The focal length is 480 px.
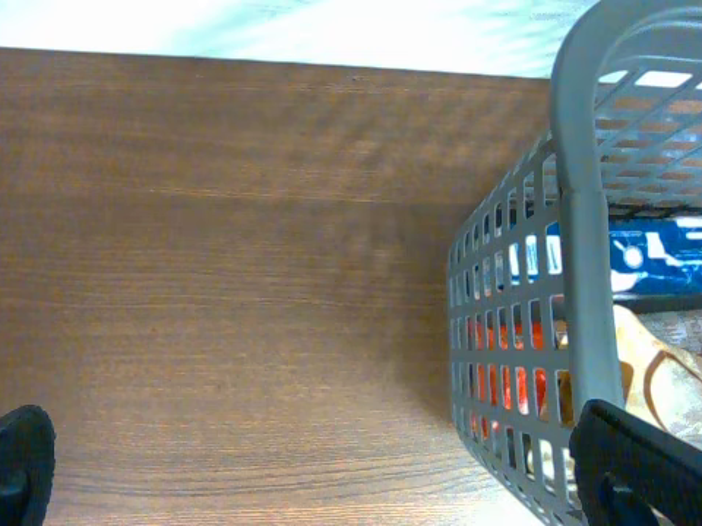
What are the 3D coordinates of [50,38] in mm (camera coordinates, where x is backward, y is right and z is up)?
(-444, -289, 216)

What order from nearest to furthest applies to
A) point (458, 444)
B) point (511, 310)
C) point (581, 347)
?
point (581, 347) → point (511, 310) → point (458, 444)

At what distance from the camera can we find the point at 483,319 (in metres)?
0.34

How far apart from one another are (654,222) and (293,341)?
324 millimetres

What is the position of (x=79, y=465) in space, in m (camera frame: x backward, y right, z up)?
(-0.392, -0.230, -0.172)

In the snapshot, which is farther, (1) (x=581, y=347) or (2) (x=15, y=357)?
(2) (x=15, y=357)

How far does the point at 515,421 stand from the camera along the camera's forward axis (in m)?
0.27

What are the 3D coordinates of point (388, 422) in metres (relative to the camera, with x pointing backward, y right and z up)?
(-0.436, 0.034, -0.147)

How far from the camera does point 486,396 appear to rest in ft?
1.08

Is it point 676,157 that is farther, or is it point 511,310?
point 676,157

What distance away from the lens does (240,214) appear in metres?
0.45

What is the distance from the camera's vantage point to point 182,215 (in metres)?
0.45

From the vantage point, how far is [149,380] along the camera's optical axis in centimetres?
41.3

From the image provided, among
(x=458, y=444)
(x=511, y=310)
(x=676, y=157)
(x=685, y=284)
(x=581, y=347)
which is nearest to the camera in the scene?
(x=581, y=347)

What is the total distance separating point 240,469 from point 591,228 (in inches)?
13.86

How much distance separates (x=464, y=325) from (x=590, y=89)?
0.741 feet

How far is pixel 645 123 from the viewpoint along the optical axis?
0.30 m

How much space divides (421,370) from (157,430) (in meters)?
0.24

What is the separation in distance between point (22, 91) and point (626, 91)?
19.98 inches

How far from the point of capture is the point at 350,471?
423 millimetres

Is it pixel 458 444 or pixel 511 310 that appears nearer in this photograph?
pixel 511 310

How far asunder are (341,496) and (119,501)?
0.19m

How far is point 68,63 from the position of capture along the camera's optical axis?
0.46 meters
